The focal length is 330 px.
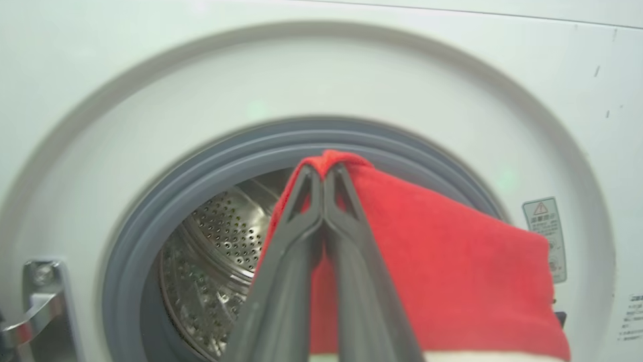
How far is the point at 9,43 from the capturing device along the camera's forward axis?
0.615 feet

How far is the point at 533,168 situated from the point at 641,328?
0.19m

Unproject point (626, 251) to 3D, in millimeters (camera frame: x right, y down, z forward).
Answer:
(243, 57, 256)

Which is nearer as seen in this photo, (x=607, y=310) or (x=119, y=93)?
(x=119, y=93)

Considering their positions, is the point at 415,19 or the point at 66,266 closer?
the point at 415,19

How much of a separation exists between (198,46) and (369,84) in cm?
11.2

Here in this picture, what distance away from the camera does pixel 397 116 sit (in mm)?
229

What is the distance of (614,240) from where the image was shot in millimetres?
252

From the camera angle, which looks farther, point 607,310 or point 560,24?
point 607,310

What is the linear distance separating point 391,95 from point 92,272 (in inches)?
10.12

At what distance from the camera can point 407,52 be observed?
21.0 centimetres

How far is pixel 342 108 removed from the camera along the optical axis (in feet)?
0.74

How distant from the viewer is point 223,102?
221mm

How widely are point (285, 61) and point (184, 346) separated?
0.32 metres

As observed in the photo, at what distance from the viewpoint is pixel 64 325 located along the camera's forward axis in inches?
10.45

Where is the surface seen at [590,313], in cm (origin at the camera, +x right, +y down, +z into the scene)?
(23.6, 11.7, 28.8)

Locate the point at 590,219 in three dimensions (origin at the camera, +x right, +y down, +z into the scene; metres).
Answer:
(0.213, 0.031, 0.257)

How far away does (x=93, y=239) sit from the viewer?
250 millimetres

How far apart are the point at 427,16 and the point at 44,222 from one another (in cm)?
29.8

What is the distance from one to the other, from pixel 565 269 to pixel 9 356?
420 millimetres

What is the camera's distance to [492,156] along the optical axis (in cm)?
24.2
